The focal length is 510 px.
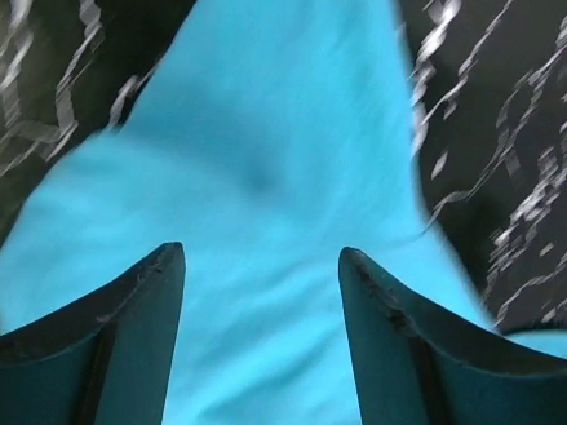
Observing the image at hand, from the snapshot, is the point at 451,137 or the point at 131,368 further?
the point at 451,137

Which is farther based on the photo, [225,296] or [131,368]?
[225,296]

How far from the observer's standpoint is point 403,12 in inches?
8.83

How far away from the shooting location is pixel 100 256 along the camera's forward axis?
197 mm

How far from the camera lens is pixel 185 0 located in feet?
0.624

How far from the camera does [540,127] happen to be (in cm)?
27.5

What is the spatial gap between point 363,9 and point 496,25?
79 mm

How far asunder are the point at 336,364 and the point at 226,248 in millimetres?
73

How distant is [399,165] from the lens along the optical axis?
0.223 m

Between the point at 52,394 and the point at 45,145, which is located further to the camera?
the point at 45,145

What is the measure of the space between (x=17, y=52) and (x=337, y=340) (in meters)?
0.172

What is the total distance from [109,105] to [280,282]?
0.327 feet

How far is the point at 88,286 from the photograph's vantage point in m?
0.197

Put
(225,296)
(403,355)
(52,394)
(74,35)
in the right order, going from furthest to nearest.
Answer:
(225,296) > (74,35) > (403,355) > (52,394)

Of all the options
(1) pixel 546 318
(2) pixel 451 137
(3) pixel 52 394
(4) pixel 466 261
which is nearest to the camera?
(3) pixel 52 394

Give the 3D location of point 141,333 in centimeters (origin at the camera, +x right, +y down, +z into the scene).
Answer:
(-2.8, 2.4, 10.0)

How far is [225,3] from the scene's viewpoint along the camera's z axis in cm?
19.5

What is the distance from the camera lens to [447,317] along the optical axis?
0.307ft

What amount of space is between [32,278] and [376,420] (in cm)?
14.6

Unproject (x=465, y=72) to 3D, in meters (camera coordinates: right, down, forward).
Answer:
(0.089, -0.069, 0.246)

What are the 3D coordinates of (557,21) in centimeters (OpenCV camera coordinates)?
(14.1, -9.8, 25.7)

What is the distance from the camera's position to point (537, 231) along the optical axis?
29.8 cm

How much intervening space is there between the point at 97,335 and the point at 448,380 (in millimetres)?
52
